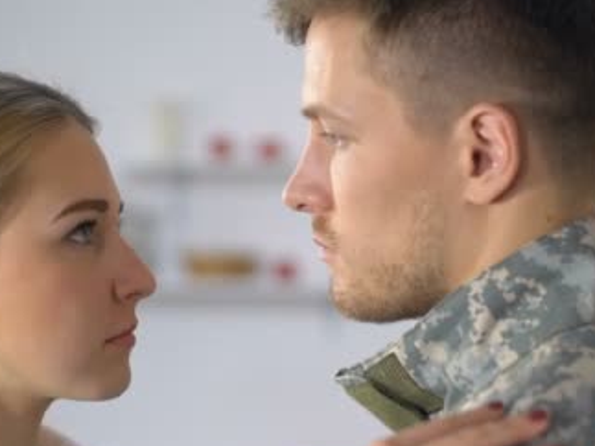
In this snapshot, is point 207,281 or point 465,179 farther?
point 207,281

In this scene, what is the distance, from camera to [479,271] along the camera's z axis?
1.29 m

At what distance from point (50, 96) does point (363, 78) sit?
0.53 meters

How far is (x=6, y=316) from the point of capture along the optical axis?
1598mm

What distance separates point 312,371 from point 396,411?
11.8ft

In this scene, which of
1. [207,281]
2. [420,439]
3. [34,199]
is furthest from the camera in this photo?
[207,281]

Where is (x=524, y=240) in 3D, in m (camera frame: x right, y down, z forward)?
(0.23, 0.02, 1.29)

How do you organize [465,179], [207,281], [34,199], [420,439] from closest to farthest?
[420,439]
[465,179]
[34,199]
[207,281]

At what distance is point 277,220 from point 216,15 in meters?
0.86

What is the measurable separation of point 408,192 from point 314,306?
3.69 metres

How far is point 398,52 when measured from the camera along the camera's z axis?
1.37 meters

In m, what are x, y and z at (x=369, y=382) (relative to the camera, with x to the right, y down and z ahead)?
(0.08, 0.18, 1.41)

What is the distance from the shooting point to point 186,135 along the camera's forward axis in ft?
16.8

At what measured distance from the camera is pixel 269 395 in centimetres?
506

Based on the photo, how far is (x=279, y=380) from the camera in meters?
5.05

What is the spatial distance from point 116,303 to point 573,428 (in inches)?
31.1

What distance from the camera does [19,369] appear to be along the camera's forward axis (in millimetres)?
1611

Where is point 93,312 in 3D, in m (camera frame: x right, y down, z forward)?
(-0.26, 0.11, 1.62)

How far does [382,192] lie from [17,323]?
1.76ft

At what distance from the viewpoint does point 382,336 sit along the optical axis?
486 centimetres

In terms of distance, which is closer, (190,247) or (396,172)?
(396,172)

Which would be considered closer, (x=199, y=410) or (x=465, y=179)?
(x=465, y=179)

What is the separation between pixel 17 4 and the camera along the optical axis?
5.23 metres
